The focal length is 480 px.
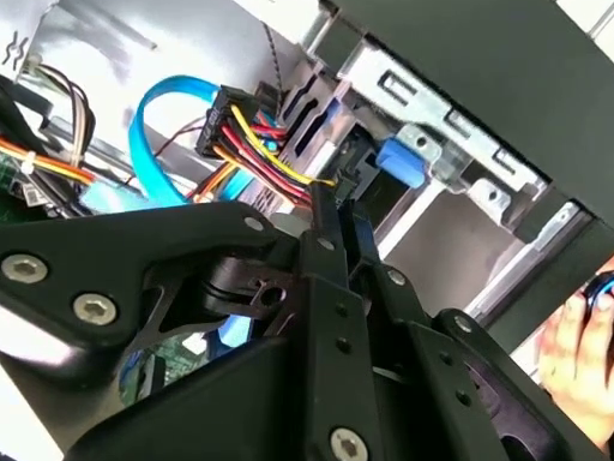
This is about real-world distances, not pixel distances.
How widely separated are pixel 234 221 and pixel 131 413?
0.055 meters

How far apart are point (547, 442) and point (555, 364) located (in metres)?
0.366

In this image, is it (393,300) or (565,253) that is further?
(565,253)

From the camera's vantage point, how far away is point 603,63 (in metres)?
0.139

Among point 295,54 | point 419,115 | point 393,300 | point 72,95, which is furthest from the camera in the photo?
point 295,54

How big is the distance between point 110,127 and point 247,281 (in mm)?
227

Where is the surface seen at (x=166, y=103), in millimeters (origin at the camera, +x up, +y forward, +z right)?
(77, 291, -86)

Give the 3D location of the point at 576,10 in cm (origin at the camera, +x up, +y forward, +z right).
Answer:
(13.7, 30.1, 16.7)

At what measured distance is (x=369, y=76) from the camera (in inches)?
5.33

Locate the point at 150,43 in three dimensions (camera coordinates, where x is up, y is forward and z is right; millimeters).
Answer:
(108, 275, -90)

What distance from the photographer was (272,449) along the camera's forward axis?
66 millimetres

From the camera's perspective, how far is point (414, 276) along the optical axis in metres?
0.257

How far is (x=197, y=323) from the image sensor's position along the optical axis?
0.106 m

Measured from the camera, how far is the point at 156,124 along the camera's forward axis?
297 millimetres

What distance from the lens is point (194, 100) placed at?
293 millimetres

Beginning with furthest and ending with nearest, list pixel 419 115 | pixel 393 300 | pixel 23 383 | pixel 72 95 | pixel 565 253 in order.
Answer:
pixel 72 95
pixel 565 253
pixel 419 115
pixel 393 300
pixel 23 383

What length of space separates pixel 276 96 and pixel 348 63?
5.69 inches

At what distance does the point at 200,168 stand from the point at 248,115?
0.148m

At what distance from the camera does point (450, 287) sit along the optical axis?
221 mm

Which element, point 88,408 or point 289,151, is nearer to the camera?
point 88,408

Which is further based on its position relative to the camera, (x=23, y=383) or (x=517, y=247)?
(x=517, y=247)

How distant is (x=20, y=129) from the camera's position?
19.8 centimetres

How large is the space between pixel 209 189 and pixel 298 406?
0.627 feet
